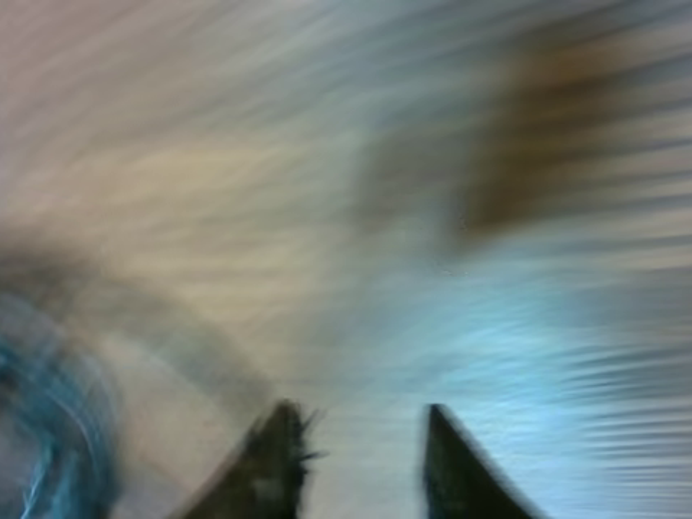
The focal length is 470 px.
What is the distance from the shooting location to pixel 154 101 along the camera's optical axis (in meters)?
0.121

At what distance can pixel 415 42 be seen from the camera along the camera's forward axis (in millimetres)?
98

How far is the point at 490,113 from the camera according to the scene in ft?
0.326

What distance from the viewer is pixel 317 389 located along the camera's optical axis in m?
0.147

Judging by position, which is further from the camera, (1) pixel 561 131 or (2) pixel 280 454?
(1) pixel 561 131

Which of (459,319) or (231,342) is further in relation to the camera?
(231,342)

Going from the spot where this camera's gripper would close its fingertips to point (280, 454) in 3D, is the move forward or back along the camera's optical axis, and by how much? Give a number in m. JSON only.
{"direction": "back", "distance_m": 0.023}

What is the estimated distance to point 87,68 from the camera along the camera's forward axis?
122 millimetres

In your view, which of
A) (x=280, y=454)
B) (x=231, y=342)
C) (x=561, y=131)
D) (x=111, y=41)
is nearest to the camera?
(x=280, y=454)

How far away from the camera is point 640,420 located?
0.120 meters

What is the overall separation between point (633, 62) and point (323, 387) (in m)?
0.116

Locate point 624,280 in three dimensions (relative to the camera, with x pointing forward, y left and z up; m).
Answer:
(0.106, -0.066, -0.005)

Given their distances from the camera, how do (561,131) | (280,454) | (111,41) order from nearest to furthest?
1. (280,454)
2. (561,131)
3. (111,41)

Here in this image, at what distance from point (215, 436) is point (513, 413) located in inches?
4.11

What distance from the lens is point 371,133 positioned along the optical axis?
108mm

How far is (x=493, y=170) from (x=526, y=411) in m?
0.070

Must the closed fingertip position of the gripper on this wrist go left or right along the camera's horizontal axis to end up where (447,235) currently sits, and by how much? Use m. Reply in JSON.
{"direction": "right", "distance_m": 0.020}

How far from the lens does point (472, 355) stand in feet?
0.415

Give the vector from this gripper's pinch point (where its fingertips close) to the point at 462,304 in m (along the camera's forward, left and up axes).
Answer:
(0.026, -0.025, 0.023)

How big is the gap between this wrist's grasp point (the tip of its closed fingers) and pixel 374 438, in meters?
0.060

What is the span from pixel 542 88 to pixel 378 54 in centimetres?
3.6

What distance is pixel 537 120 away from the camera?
9.7 cm

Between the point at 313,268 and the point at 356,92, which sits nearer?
the point at 356,92

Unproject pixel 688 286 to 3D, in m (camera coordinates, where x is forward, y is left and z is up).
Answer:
(0.103, -0.079, -0.006)

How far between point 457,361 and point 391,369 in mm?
20

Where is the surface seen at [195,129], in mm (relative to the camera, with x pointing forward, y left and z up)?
(121, 38, 33)

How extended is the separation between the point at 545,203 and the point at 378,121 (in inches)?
1.67
